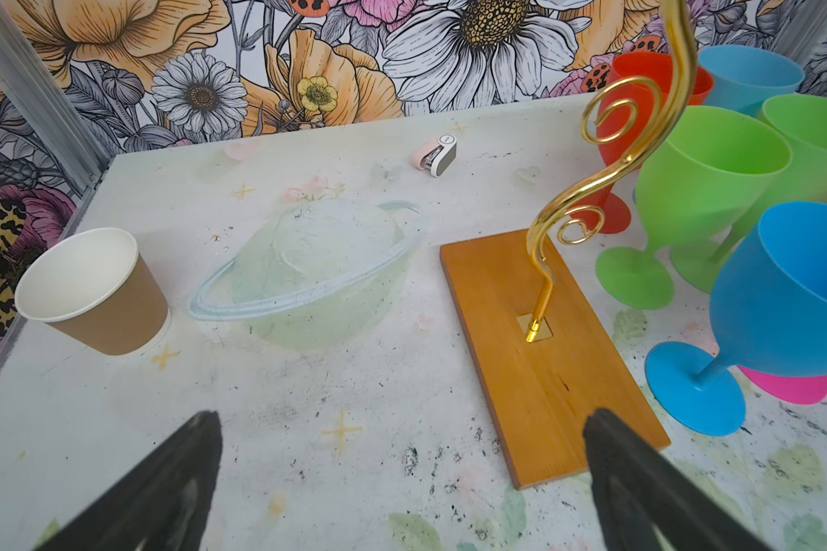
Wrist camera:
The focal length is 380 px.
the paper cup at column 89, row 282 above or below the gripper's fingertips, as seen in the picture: Above.
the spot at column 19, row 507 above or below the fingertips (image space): Below.
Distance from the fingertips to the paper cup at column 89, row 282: 15.1 inches.
